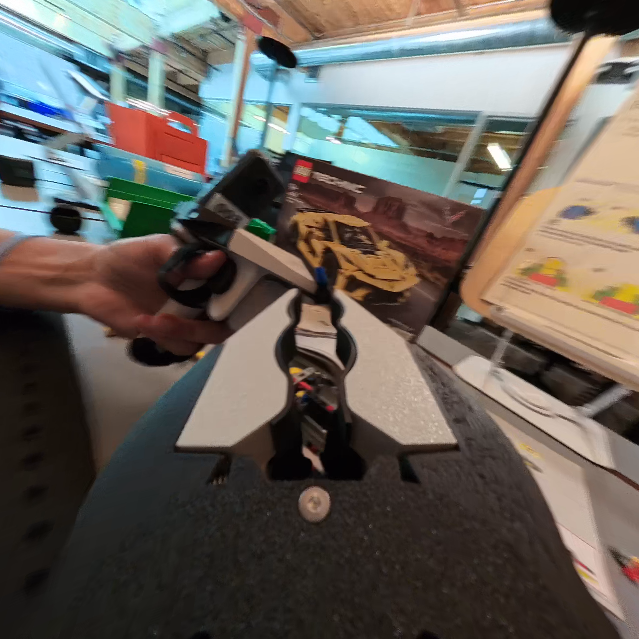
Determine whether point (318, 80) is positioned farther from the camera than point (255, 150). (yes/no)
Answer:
yes
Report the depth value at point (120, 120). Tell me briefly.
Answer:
It's about 4.0 feet away.
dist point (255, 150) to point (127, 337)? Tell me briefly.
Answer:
Best guess: 0.6 feet.
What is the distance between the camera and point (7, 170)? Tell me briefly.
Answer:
I'd say 2.0 feet.
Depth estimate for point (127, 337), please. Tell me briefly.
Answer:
Point (127, 337) sits about 0.7 feet away.
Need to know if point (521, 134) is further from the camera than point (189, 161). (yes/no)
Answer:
yes
